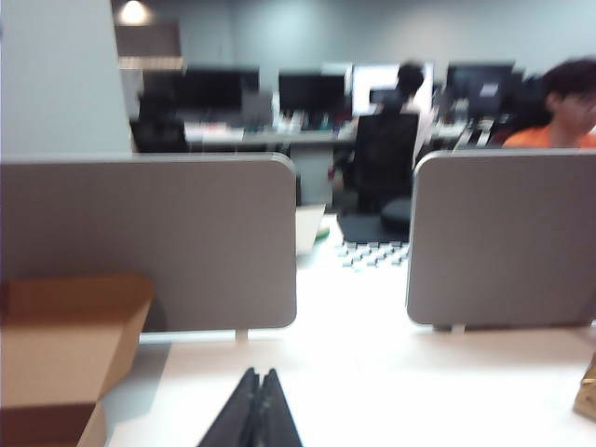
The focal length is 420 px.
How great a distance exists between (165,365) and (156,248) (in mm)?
199

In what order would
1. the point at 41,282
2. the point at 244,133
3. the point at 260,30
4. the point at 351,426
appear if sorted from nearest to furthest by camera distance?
the point at 351,426 → the point at 41,282 → the point at 244,133 → the point at 260,30

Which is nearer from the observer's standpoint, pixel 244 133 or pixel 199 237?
pixel 199 237

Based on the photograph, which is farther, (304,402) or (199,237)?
(199,237)

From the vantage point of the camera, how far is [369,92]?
422.3 centimetres

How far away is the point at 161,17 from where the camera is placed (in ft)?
16.031

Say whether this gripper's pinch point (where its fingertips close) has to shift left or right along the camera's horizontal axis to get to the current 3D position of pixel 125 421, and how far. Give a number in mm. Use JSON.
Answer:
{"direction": "left", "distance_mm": 243}

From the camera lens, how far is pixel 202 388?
0.666 m

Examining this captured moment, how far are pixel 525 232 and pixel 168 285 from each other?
63.4 cm

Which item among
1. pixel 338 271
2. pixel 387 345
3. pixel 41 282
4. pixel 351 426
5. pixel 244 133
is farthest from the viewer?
pixel 244 133

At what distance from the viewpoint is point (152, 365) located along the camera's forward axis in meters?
0.719

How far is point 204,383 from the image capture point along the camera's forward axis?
67.8 cm

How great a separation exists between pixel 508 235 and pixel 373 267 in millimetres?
398

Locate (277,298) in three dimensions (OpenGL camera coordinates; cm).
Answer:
(-4.8, -13.9, -76.9)

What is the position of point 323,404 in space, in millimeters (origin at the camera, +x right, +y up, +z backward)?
(30, -272, -633)

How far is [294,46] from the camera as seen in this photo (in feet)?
16.870

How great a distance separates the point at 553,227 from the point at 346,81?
158.87 inches

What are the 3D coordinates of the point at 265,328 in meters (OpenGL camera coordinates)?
(-0.070, -0.198, -0.789)

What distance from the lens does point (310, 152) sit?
4.202m

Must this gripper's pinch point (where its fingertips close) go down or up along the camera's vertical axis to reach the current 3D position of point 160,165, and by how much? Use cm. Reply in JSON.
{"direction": "up", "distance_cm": 12.6}

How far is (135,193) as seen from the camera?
26.50 inches

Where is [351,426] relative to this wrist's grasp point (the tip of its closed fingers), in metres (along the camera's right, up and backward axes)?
(0.076, -0.248, -0.497)

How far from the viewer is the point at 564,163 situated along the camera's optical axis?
713mm

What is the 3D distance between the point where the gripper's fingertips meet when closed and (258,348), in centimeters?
69.7

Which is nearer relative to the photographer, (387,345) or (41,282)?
(41,282)

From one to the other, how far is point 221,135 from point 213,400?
3.369 m

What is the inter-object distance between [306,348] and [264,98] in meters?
3.814
